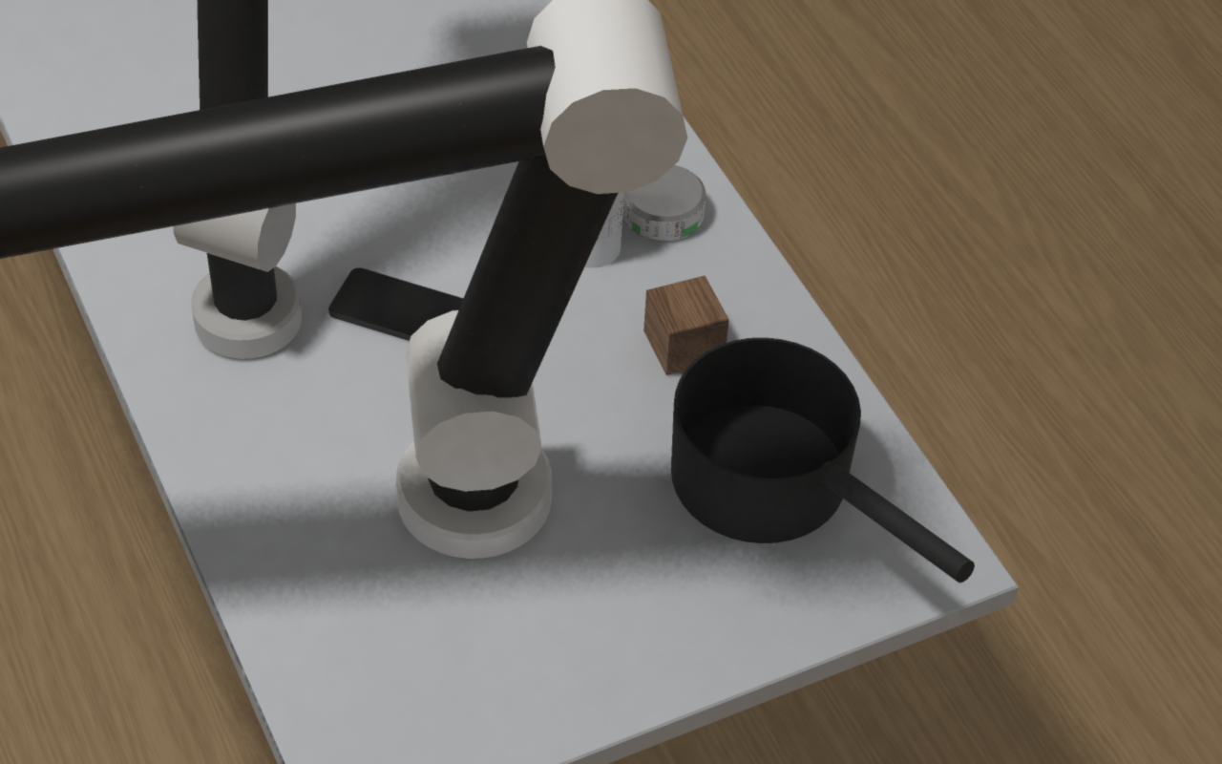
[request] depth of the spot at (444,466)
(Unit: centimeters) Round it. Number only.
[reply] 200
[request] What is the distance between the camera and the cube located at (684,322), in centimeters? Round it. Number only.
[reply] 220
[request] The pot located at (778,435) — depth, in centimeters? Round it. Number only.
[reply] 219
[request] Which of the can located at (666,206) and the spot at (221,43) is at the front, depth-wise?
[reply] spot at (221,43)
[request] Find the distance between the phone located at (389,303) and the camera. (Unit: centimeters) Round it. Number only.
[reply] 228
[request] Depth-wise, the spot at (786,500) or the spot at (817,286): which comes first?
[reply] spot at (786,500)
